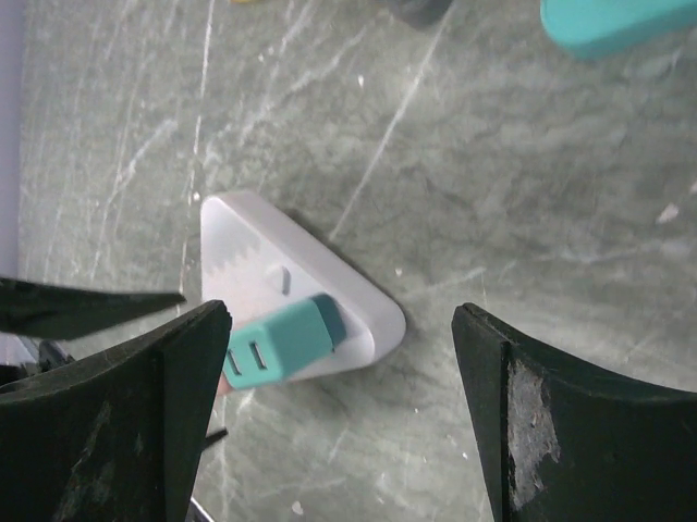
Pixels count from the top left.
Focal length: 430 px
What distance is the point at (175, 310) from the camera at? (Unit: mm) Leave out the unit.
377
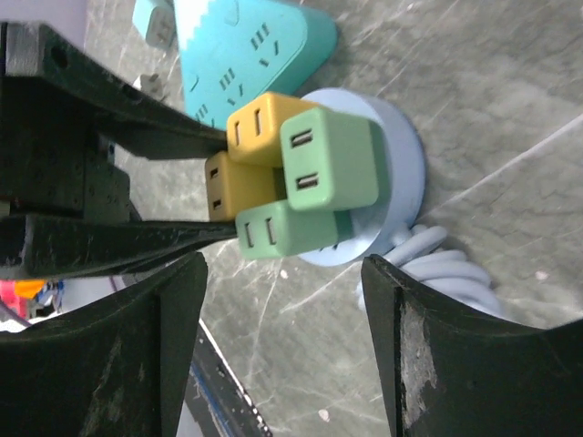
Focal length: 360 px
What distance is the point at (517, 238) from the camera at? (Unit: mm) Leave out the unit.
161
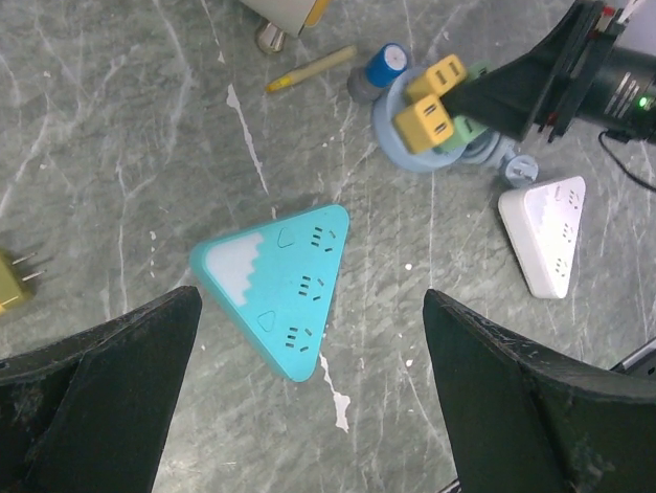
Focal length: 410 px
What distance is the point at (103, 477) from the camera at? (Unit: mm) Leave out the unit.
87
